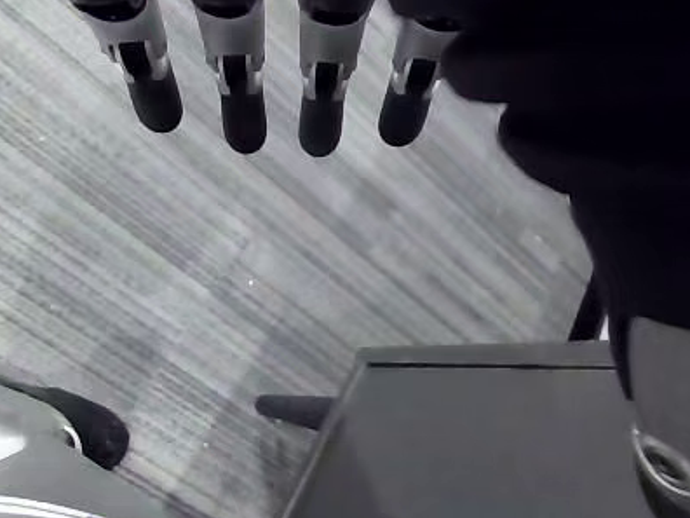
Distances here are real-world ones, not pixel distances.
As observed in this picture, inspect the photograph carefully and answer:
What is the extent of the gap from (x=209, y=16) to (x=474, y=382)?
0.838 ft

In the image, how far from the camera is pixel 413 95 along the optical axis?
0.508 feet

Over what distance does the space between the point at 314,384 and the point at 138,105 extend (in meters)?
0.562

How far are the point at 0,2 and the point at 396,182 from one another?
20.16 inches

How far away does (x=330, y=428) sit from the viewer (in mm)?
403

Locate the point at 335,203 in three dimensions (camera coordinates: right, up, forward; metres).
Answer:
(-0.013, 0.076, 0.706)

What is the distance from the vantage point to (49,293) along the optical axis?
546 millimetres

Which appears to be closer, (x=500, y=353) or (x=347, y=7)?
(x=347, y=7)

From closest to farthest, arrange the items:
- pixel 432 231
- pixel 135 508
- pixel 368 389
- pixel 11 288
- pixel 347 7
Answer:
pixel 347 7, pixel 135 508, pixel 368 389, pixel 11 288, pixel 432 231

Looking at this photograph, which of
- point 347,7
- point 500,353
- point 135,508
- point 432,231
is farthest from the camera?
point 432,231

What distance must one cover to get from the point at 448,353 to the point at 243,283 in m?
0.349

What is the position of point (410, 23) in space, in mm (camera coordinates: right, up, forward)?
(16, 59, 128)

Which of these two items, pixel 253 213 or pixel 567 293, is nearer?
pixel 253 213

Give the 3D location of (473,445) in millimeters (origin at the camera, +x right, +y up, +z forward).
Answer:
(68, -99, 290)

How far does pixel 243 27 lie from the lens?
0.435 ft

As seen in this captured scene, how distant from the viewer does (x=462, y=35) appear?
0.059 meters

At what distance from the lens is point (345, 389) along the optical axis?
1.354ft

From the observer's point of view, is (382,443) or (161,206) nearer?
(382,443)

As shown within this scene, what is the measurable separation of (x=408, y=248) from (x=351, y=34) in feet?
2.090

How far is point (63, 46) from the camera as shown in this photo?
1.838 ft

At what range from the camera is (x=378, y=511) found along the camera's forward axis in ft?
1.052

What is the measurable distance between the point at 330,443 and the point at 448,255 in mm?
450

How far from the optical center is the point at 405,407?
1.158 feet
